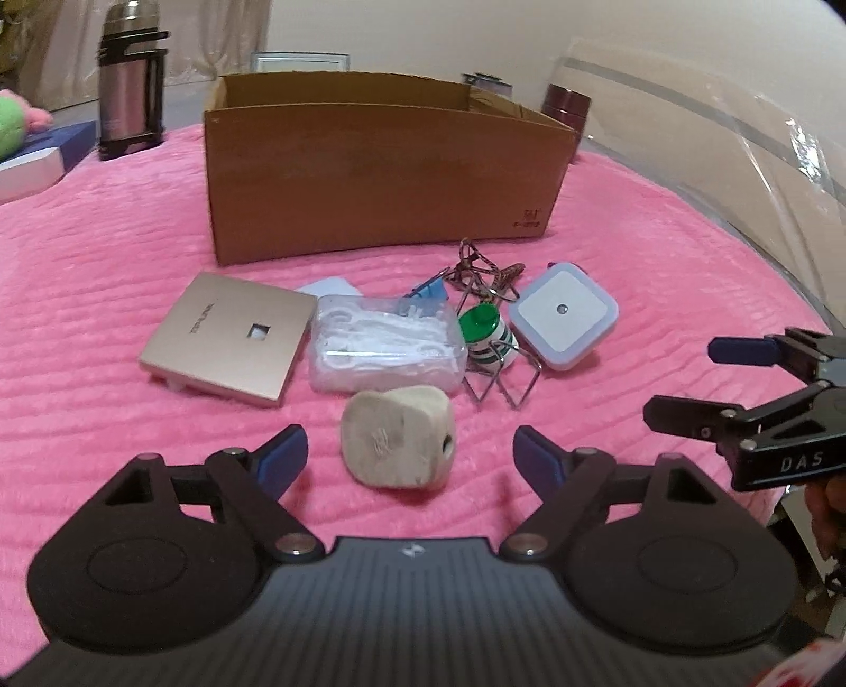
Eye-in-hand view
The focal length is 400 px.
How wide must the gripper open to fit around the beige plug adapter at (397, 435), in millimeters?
About 52 mm.

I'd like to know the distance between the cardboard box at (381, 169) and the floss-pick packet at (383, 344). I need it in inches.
5.8 in

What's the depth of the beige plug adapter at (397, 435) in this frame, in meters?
Around 0.161 m.

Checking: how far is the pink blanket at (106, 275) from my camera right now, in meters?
Close to 0.250 m.

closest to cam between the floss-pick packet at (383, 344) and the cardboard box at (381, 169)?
The floss-pick packet is closest.

